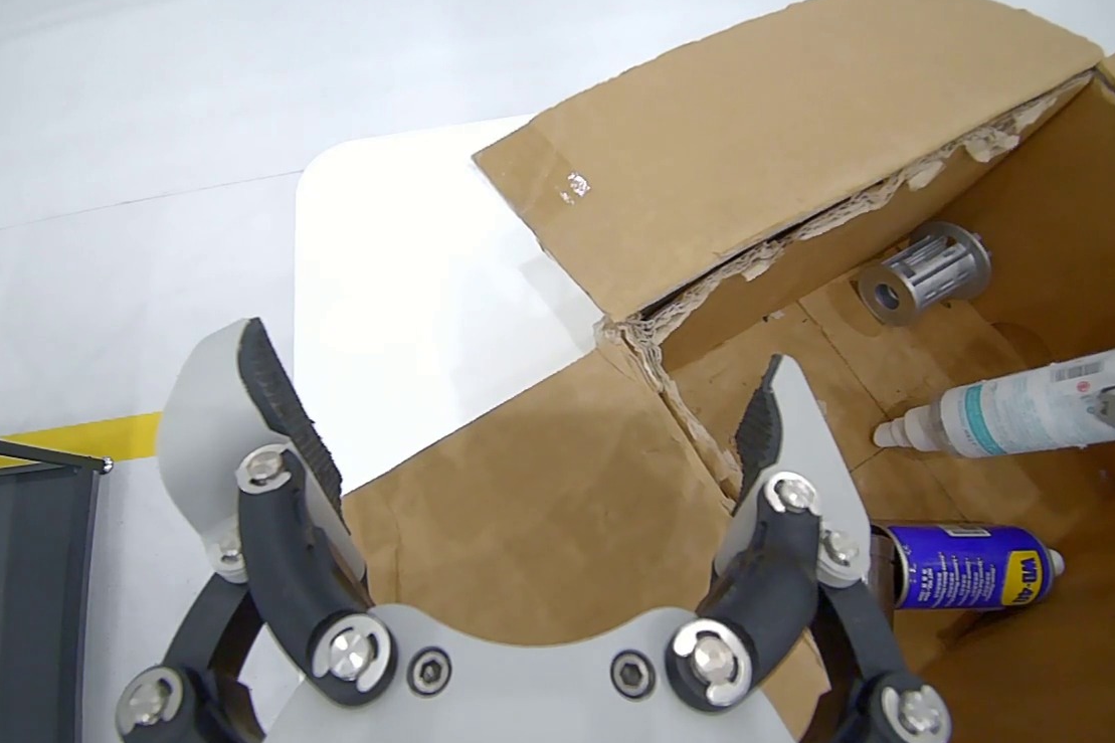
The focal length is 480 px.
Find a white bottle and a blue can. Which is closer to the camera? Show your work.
White bottle: at (1039, 409), depth ≈ 20.9 cm
Blue can: at (971, 568), depth ≈ 23.0 cm
Comparison: 20.9 < 23.0
Closer to the camera: white bottle
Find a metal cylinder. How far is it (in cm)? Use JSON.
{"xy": [944, 261], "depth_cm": 29.2}
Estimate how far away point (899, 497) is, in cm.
28.5
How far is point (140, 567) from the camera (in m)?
0.911
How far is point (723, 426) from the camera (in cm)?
30.2
